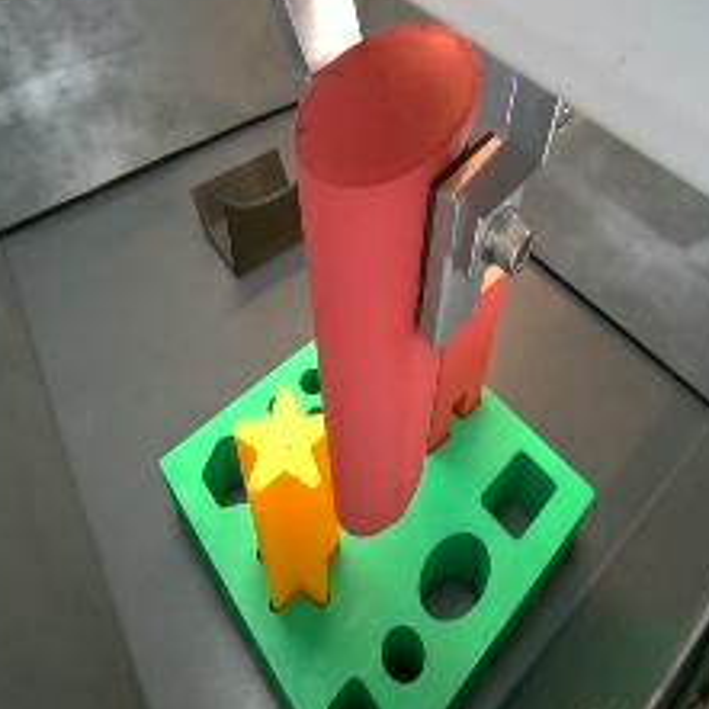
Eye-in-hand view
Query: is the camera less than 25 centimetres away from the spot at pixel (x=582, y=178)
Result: nope
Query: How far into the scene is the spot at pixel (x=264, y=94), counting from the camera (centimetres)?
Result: approx. 75.5 centimetres
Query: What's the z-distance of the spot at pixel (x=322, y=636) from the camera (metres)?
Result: approx. 0.307 metres
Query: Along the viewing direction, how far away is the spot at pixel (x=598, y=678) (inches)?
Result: approx. 9.9 inches
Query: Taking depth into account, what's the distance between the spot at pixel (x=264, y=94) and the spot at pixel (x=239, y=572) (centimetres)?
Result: approx. 58.7 centimetres
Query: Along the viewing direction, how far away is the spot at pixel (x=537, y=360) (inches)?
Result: approx. 19.5 inches
